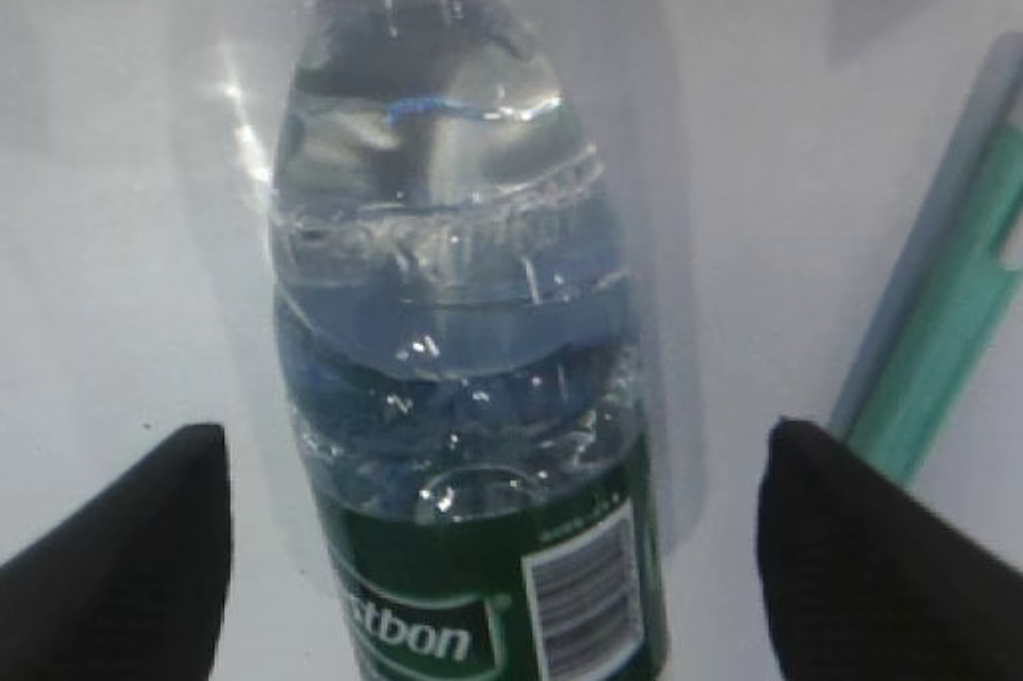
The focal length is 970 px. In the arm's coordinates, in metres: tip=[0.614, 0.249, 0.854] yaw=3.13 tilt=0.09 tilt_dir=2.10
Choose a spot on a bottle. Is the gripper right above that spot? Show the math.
Bottle: pixel (459, 338)
Going straight down, the gripper lands at: (486, 368)
Gap right in the picture ~ -0.004 m
Gap up in the picture ~ 0.003 m
Picture right, in the arm's axes = (cos(yaw), sin(yaw)) = (cos(3.13), sin(3.13)) = (-1.000, 0.012)
Picture up, in the arm's axes = (-sin(yaw), cos(yaw)) = (-0.012, -1.000)
Move = gap right * picture right + gap up * picture up = -0.004 * (-1.000, 0.012) + 0.003 * (-0.012, -1.000) = (0.004, -0.003) m
New position = tip + move = (0.614, 0.249) + (0.004, -0.003) = (0.618, 0.246) m
Length of the move = sqrt(0.004**2 + (-0.003)**2) = 0.005 m
Lined up (within 0.02 m)? 0.005 < 0.02, so yes
